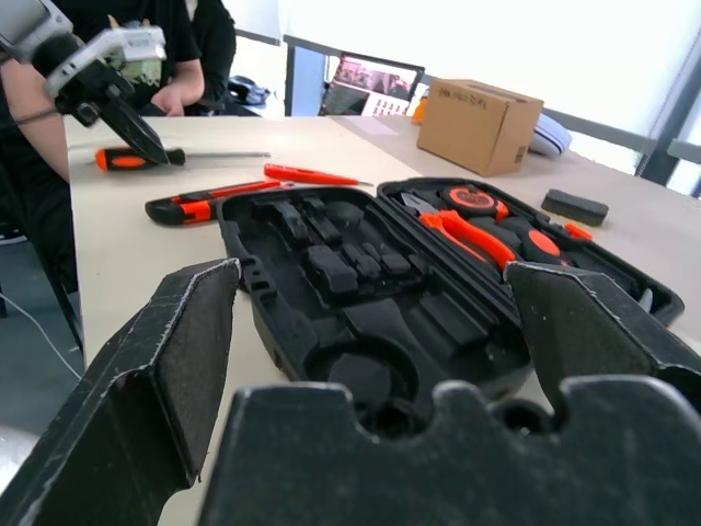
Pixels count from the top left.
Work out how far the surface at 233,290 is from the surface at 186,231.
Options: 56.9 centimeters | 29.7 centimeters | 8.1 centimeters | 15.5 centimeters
29.7 centimeters
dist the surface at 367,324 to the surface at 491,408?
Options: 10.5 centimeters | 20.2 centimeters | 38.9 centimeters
20.2 centimeters
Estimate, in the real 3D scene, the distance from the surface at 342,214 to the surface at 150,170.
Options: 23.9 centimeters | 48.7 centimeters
23.9 centimeters
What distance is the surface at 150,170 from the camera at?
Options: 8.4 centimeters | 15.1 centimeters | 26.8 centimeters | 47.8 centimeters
47.8 centimeters
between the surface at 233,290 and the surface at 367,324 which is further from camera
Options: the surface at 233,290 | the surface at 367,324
the surface at 367,324
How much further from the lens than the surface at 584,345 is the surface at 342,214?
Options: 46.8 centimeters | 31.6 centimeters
31.6 centimeters
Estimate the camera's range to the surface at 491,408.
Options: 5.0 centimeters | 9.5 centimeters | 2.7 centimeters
5.0 centimeters
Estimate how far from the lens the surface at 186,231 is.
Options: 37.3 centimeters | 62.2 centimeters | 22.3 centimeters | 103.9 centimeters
37.3 centimeters
